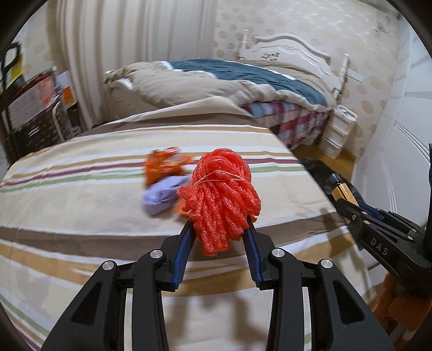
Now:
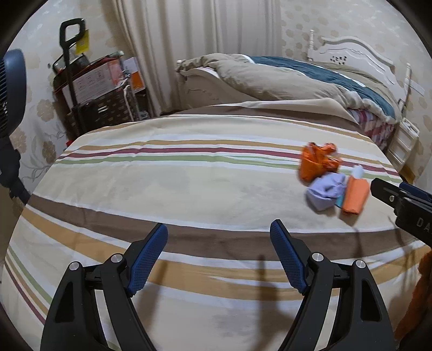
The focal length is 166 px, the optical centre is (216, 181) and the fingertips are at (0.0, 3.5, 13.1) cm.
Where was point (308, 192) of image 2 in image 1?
[141, 198]
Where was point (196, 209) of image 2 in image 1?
[67, 220]
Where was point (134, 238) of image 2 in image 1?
[37, 245]
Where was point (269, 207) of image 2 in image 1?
[111, 214]
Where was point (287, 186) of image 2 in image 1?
[131, 194]
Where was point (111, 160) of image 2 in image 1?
[28, 186]
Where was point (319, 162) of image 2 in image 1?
[157, 168]
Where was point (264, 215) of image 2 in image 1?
[105, 222]
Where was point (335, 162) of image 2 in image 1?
[172, 165]
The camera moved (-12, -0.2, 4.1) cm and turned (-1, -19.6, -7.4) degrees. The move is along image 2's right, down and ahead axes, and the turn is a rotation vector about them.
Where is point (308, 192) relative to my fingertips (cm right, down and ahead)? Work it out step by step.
Same point in image 1: (141, 198)
Lens distortion: too large to triangulate
Estimated depth ~ 15.8 cm
Right of the camera ~ 9.8 cm
Down from the camera ~ 1.1 cm
Offset = (right, down, depth) - fingertips = (9.8, 1.1, 15.8) - (0.0, 3.5, 13.1) = (9.8, -2.4, 2.7) cm
Between the fingers? no
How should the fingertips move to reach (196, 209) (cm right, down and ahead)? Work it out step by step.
Same point in image 1: (67, 220)
Lens distortion: too large to triangulate
Estimated depth ~ 16.3 cm
Right of the camera = (x - centre x) * depth / focal length = (196 - 216) * 16.3 / 166 = -2.0 cm
Down from the camera = (y - centre y) * depth / focal length = (209 - 181) * 16.3 / 166 = 2.7 cm
Offset = (right, down, depth) - fingertips = (-2.0, 2.7, 16.3) - (0.0, 3.5, 13.1) = (-2.0, -0.8, 3.2) cm
Between the fingers? no
